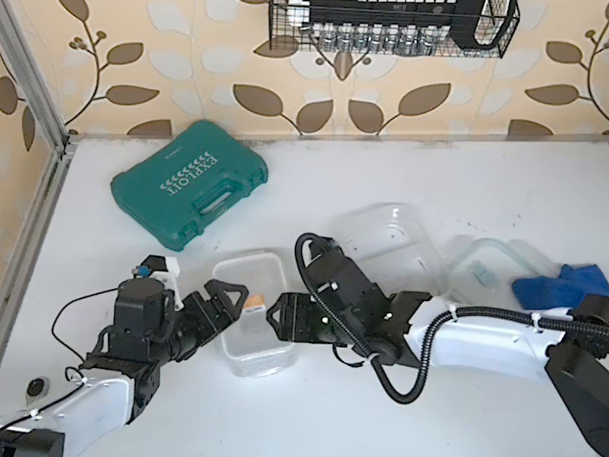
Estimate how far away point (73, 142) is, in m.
1.252
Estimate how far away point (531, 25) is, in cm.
106.8
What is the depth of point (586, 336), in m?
0.537
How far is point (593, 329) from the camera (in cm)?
53.6
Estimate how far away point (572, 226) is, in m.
1.105
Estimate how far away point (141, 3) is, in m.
1.029
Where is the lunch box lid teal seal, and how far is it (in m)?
(487, 267), 1.027 m
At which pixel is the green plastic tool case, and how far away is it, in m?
(177, 194), 1.076 m
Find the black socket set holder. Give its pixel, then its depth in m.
(384, 14), 0.864 m
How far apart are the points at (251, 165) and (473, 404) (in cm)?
56.2
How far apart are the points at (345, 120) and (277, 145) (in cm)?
15.2
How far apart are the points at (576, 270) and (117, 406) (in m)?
0.754
